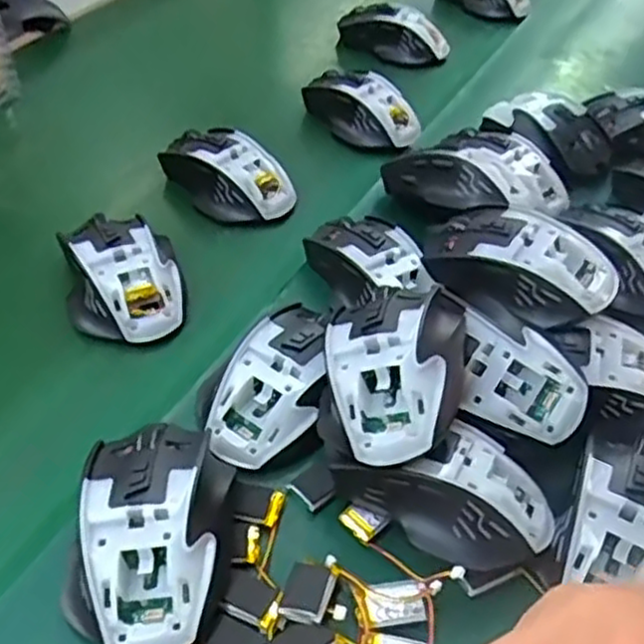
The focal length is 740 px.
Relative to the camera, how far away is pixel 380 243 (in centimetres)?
48.1

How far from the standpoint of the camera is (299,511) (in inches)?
14.97

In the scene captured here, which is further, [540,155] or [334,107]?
[334,107]

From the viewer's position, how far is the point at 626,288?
1.632 feet

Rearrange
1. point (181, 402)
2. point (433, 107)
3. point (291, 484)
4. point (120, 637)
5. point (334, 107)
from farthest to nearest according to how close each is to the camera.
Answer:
point (433, 107) > point (334, 107) > point (181, 402) > point (291, 484) > point (120, 637)

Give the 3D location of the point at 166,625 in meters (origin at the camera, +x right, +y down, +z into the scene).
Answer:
(-0.066, 0.129, 0.313)

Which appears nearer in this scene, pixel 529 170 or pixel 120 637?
pixel 120 637

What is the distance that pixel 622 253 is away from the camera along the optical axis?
496 millimetres

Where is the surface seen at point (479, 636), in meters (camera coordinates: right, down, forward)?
(0.073, 0.147, 0.341)

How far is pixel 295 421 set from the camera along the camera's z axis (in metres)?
0.394

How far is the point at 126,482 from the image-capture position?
1.107ft

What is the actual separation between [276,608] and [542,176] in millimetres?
397

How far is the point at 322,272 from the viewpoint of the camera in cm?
50.6

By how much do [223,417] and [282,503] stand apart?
0.060m

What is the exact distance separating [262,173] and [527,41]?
39.5cm

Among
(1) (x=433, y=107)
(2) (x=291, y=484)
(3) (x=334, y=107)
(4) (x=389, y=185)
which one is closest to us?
(2) (x=291, y=484)

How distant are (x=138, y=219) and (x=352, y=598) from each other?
298 millimetres

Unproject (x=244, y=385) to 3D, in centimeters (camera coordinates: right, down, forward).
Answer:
(-4.2, 3.5, 40.1)

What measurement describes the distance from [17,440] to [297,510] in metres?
0.169

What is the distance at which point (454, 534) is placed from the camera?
0.345m

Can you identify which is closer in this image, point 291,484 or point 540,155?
point 291,484

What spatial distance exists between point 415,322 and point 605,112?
0.398 meters

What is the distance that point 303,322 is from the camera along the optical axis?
1.446 ft
